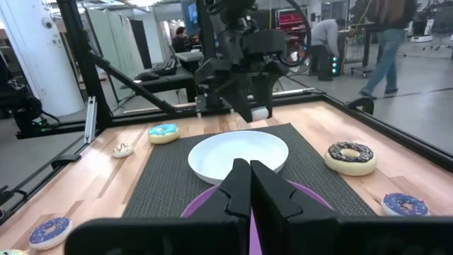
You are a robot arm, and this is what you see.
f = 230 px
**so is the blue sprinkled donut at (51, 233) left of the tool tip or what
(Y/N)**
Y

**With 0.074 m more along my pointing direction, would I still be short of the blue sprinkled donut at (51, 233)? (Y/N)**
Y

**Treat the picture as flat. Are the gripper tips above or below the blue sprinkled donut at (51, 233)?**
above

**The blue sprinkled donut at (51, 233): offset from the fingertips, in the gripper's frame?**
0.254 m left, then 0.187 m down, then 0.145 m forward

